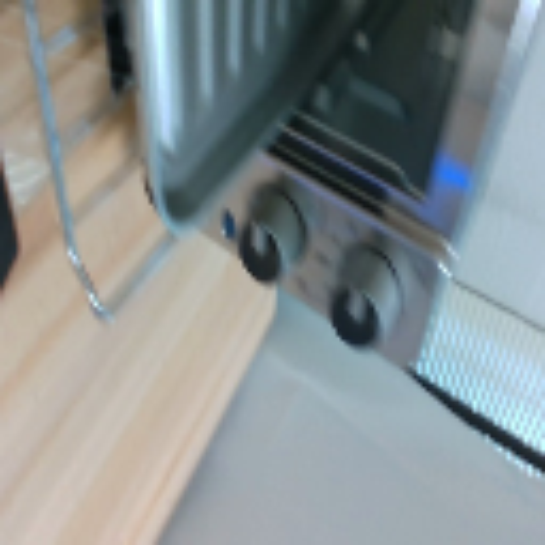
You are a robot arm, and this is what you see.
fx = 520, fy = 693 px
Can you tell how far point (432, 197) is from the camera in inches? Write numbers in words.
ten inches

From this vantage point, how far off is point (312, 372) in inches? Write numbers in words.
twenty-seven inches

Quick one: depth of point (483, 125) in inches? Write numbers in words.
nine inches

Measure how far point (95, 334) and point (432, 197) are from each other. (Unit: inches) Write numbers in words.
ten inches

How far does the camera sit from point (321, 457) in inches? Write numbers in words.
twenty-five inches

Depth-wise, point (57, 91) or point (312, 342): which comes first?
point (57, 91)

Taking 12 inches as the threshold, is point (95, 334) beyond it from the camera? Yes or no?
yes

